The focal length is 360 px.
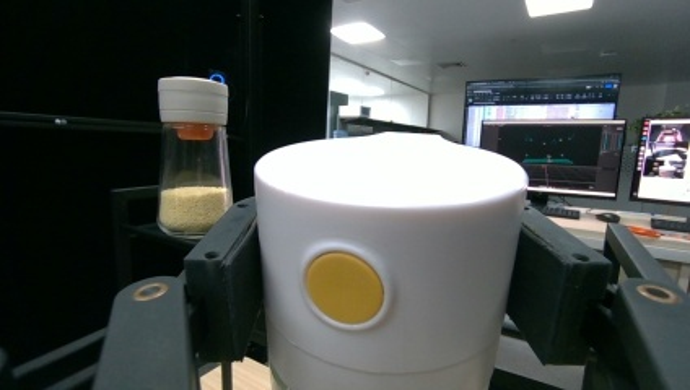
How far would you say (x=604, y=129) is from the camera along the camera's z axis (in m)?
1.486

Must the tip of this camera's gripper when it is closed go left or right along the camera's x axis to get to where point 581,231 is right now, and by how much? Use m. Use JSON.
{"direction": "right", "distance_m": 0.758}

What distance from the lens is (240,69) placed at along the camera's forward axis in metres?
1.250

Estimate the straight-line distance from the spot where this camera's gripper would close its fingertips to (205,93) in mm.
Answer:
207

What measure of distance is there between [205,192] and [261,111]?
1.086m

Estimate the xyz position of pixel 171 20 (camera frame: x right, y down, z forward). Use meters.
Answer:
(-0.569, -0.577, 1.157)

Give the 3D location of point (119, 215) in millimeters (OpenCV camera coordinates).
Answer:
(-184, 17, 289)

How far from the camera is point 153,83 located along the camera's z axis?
3.702ft

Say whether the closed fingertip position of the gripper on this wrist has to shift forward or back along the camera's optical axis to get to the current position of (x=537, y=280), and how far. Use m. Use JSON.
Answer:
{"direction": "back", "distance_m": 0.037}

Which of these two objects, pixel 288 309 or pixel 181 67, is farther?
pixel 181 67

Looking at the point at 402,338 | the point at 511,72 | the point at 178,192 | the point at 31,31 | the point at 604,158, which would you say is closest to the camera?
the point at 402,338

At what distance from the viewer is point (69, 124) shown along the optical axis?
0.894 m

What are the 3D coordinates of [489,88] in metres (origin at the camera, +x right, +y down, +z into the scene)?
(1.803, -1.332, 4.403)

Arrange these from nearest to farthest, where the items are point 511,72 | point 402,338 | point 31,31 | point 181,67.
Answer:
point 402,338
point 31,31
point 181,67
point 511,72

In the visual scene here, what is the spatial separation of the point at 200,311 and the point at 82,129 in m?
1.095

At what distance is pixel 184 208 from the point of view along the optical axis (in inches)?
10.57

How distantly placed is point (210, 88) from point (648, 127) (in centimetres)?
183.2

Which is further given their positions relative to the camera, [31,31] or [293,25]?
[293,25]

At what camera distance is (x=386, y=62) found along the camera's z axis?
5184 millimetres

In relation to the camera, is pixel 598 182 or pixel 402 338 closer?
pixel 402 338

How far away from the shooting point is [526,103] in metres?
4.200

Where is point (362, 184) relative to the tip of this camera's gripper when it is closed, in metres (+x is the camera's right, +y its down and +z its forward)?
(-0.006, -0.008, -0.049)

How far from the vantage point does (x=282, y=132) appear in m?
1.390

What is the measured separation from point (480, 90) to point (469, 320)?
4.896 m

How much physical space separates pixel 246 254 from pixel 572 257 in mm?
66

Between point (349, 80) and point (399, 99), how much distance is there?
0.978 meters

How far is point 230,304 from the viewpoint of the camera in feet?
0.232
